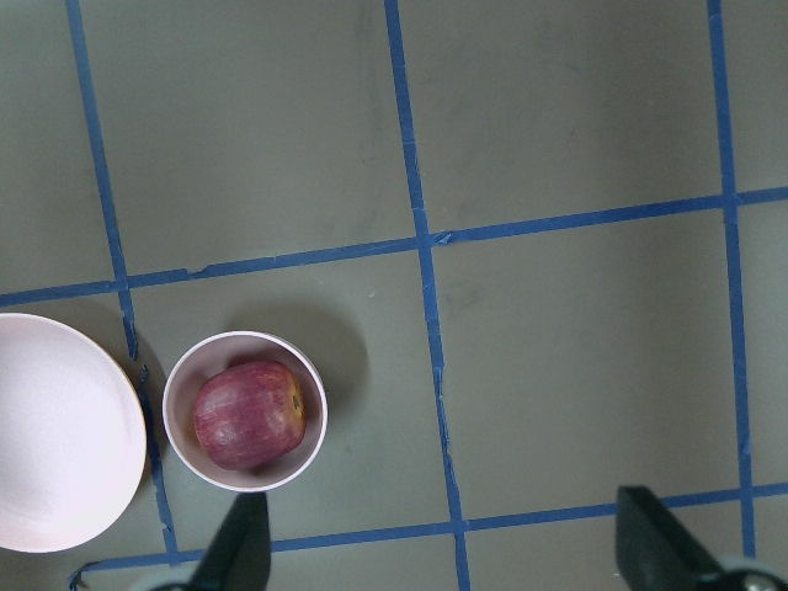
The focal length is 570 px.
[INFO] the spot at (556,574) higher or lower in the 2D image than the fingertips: lower
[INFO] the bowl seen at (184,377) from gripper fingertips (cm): 30.7
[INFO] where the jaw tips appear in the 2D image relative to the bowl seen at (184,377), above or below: below
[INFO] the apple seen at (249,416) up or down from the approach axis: down
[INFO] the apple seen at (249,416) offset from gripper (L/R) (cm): 11.5 to the left
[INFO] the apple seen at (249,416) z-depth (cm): 39.2
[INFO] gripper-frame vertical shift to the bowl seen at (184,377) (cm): 2.7 down
